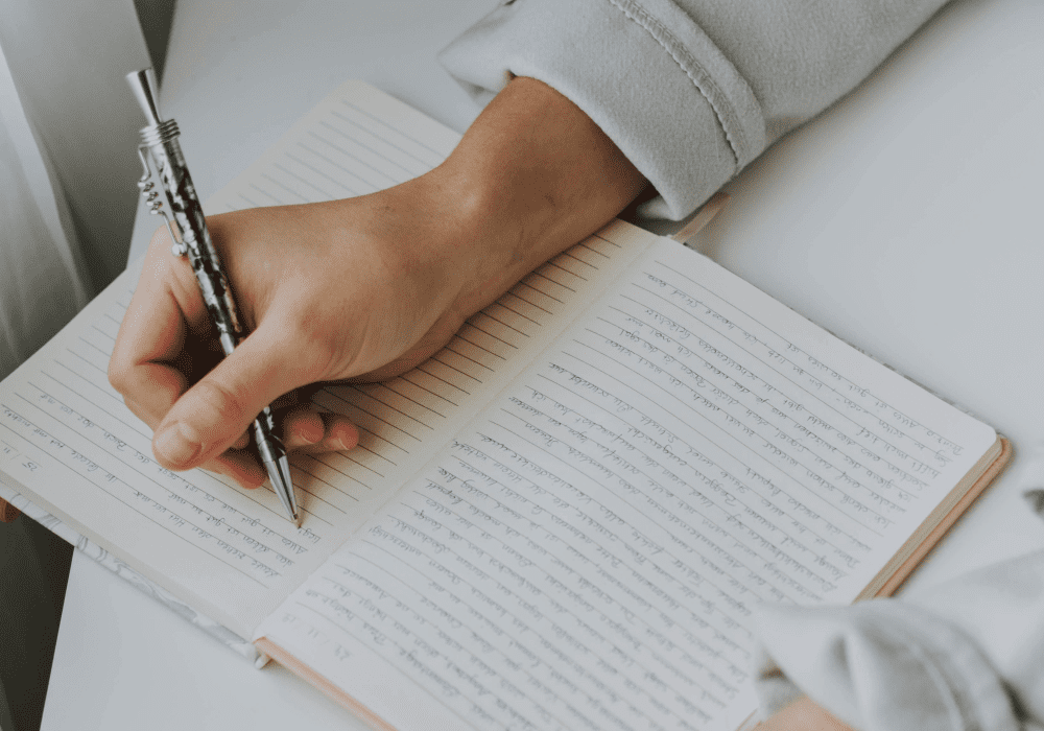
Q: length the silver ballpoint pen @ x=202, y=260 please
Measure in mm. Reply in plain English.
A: It's about 136 mm long.
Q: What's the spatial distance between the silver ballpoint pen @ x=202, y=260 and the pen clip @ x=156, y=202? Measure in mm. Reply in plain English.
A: ~20 mm
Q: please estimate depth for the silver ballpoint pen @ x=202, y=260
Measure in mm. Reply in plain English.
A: The camera is 383 mm from the silver ballpoint pen @ x=202, y=260.
